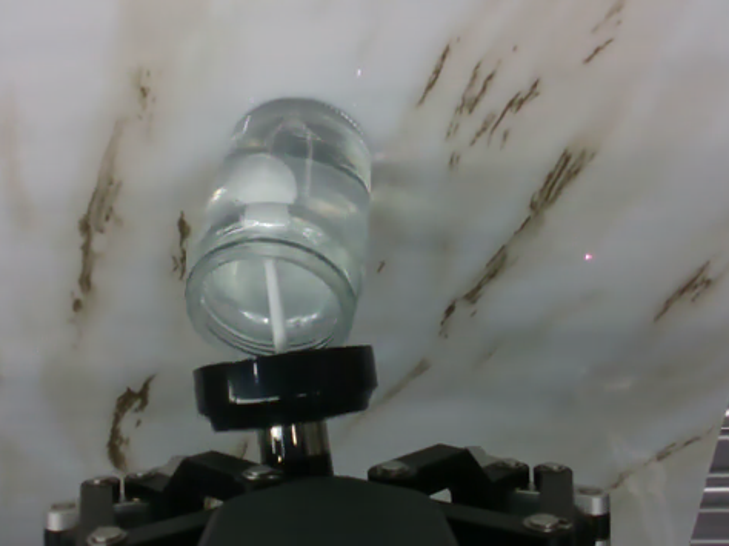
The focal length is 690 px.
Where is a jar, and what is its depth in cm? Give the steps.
Pixel: (277, 274)
Opposite edges: (206, 207), (365, 248)
Apparent size = √((365 - 206)² + (248 - 207)²) = 164 px
Real size ≈ 6.1 cm
Distance from the camera = focal length · real size / apparent size = 690 · 6.1 / 164 = 25.7 cm
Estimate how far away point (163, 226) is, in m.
0.346
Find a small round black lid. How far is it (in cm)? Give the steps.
Pixel: (308, 385)
Opposite edges: (196, 401), (376, 376)
Apparent size = √((376 - 196)² + (401 - 376)²) = 182 px
Real size ≈ 6.1 cm
Distance from the camera = focal length · real size / apparent size = 690 · 6.1 / 182 = 23.1 cm
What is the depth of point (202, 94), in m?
0.299
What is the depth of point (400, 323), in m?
0.377
